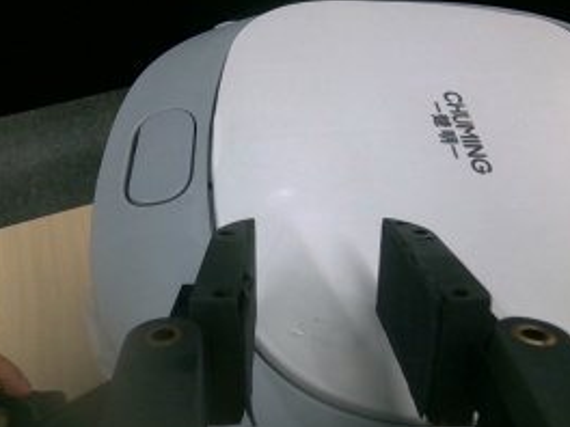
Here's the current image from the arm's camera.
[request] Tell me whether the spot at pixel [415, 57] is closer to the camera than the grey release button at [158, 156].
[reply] no
